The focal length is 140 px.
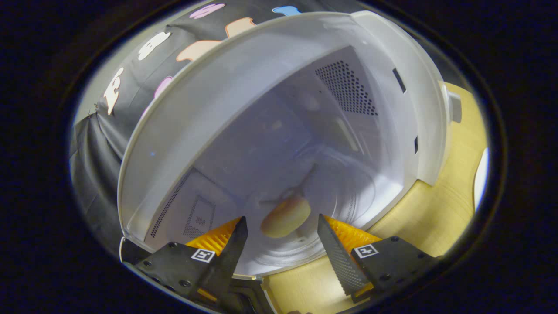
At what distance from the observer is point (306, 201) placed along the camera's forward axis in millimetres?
214

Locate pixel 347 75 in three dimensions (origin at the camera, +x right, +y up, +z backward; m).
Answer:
(0.052, 0.075, -0.078)

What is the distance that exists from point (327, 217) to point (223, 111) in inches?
5.44

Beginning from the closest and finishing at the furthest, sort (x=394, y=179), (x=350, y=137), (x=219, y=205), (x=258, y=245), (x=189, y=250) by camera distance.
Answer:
(x=189, y=250)
(x=394, y=179)
(x=350, y=137)
(x=258, y=245)
(x=219, y=205)

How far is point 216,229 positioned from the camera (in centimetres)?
10.4

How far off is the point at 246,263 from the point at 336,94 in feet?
0.967

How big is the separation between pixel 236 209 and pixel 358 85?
1.103 feet

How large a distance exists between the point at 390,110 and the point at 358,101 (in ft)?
0.110

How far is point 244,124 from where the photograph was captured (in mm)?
294

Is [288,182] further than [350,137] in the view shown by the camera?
Yes

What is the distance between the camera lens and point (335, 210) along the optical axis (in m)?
0.170

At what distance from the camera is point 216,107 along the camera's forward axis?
0.163 ft

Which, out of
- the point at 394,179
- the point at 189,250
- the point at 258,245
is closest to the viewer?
the point at 189,250

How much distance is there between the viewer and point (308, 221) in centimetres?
18.3

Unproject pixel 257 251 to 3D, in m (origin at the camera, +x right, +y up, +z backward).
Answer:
(-0.035, -0.171, -0.184)

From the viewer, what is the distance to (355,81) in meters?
0.077

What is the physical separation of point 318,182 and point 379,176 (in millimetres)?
105

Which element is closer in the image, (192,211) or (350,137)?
(350,137)

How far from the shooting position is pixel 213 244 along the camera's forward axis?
0.079m

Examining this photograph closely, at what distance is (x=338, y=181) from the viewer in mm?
204

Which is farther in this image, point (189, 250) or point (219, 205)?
point (219, 205)

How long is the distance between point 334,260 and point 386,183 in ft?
0.432

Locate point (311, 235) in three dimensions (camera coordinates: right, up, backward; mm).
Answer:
(44, -116, -163)
